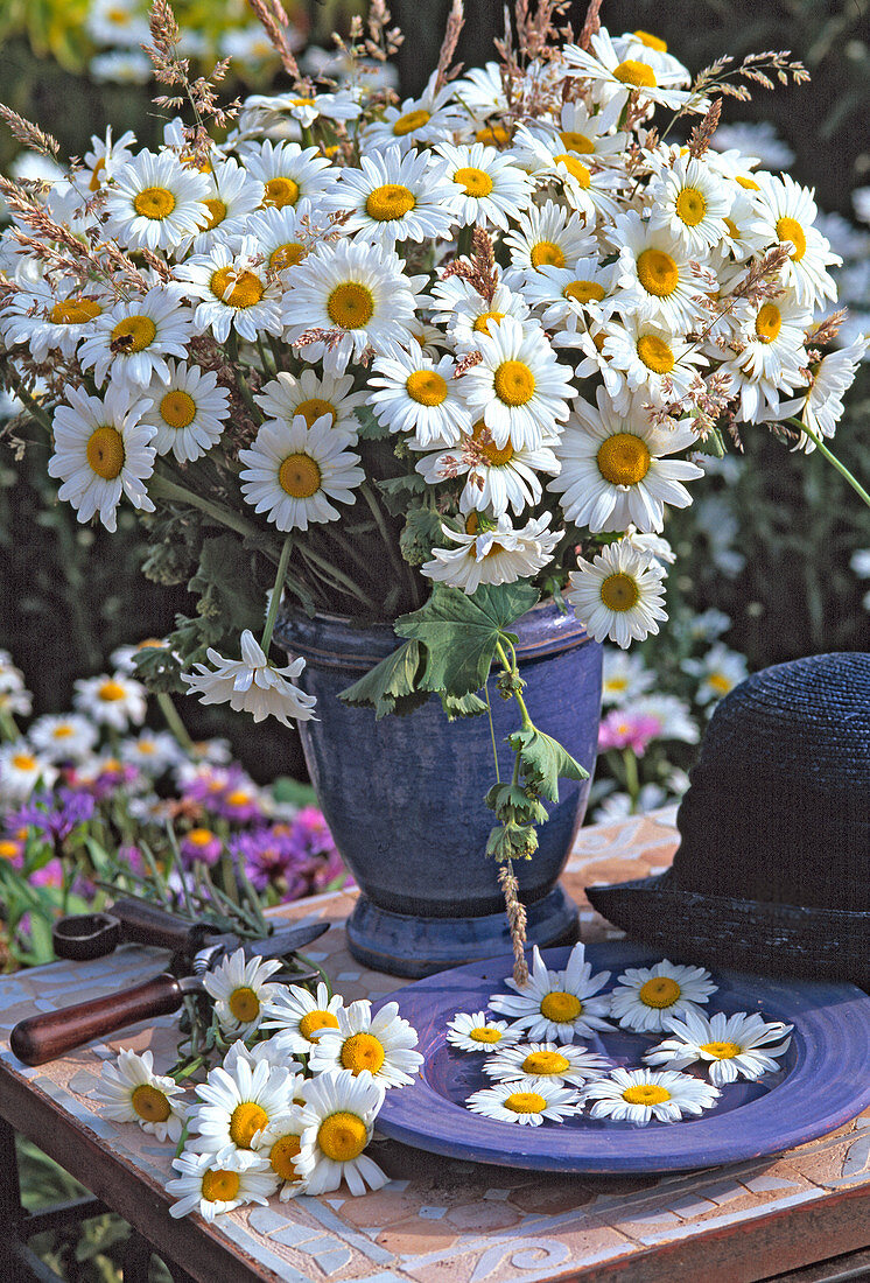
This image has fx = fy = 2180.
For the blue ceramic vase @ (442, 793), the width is 7.5 inches.
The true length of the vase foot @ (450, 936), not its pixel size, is 5.1 inches.
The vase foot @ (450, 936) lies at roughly 48.5 inches from the camera.
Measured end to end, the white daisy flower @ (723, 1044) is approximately 2.8 inches.
